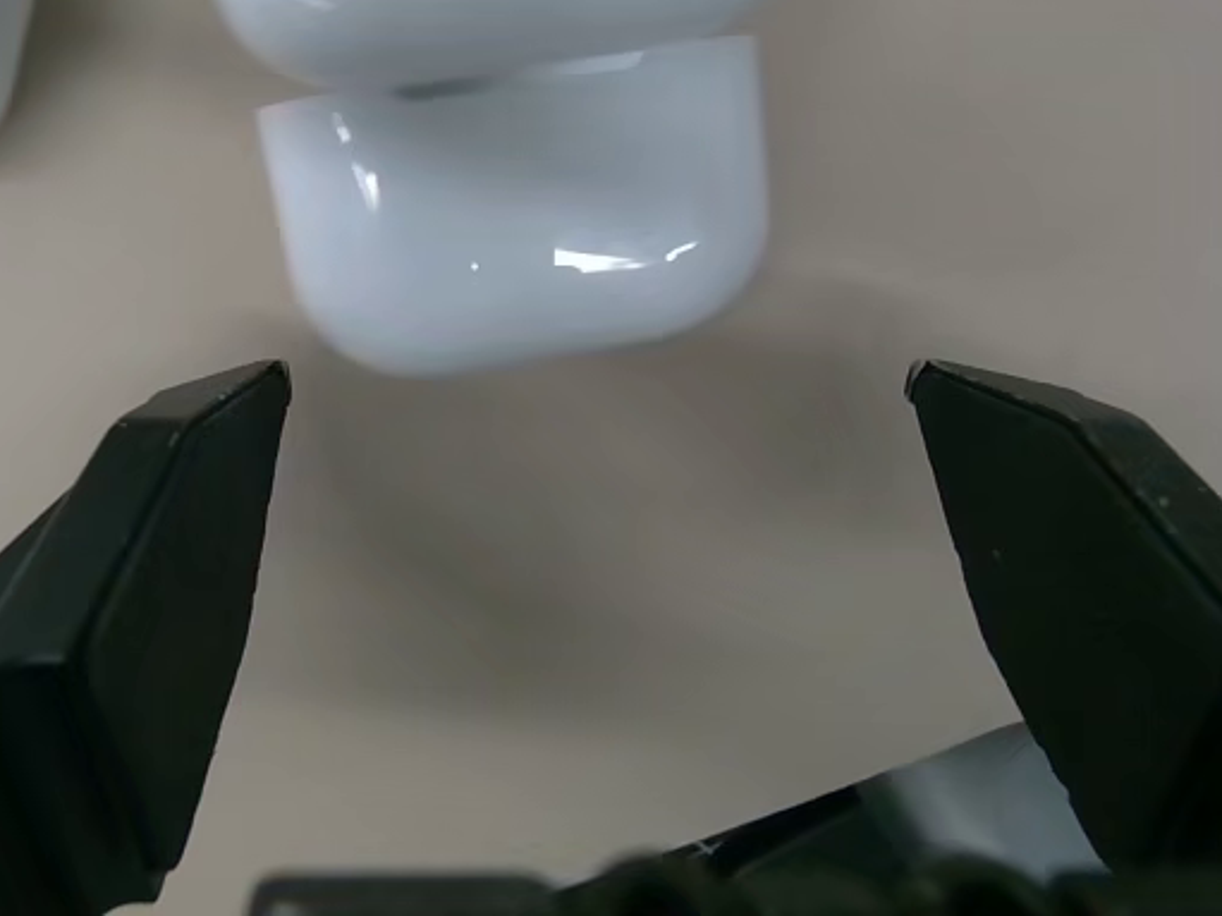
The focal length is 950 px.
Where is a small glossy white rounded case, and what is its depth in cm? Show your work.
Position in the image: (527, 175)
Edges: (259, 118), (755, 55)
Apparent size = sqrt((755 - 259)^2 + (118 - 55)^2) = 500 px
Actual size: about 4.9 cm
Depth = focal length * actual size / apparent size = 950 * 4.9 / 500 = 9.3 cm
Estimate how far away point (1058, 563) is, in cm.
7.6
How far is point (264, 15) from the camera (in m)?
0.08
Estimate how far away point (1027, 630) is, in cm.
8.1
